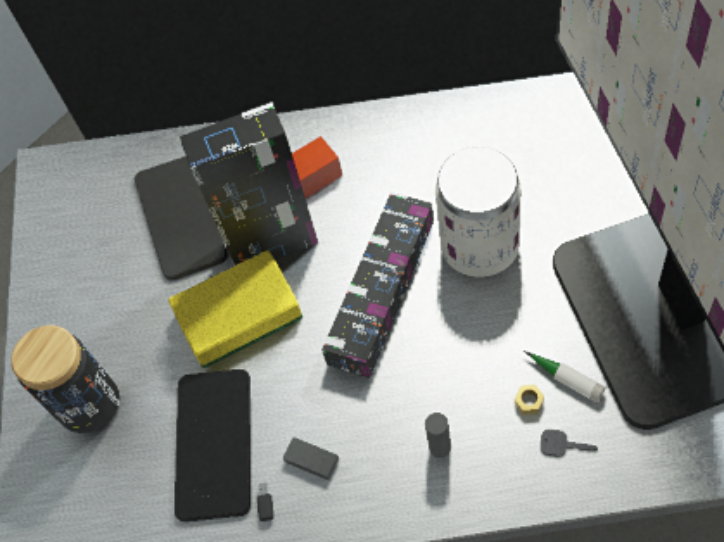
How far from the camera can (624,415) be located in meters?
1.018

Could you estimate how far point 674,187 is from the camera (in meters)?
0.914

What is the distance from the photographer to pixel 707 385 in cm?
102.0

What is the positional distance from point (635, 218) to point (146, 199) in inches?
20.81

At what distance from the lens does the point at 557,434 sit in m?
1.022

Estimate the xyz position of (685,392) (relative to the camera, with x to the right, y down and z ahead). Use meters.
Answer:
(0.312, 0.118, 1.019)

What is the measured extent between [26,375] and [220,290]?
209 millimetres

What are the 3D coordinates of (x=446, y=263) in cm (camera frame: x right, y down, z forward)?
(8.9, -0.8, 112.9)

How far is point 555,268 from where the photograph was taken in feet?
3.613

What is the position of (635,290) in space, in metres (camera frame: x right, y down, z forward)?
(0.277, 0.020, 1.077)

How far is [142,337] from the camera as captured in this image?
1.129 meters

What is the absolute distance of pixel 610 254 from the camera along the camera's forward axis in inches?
43.33

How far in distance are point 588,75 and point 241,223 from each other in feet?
1.218

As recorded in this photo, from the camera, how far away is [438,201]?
40.97 inches

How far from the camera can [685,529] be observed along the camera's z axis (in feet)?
5.784
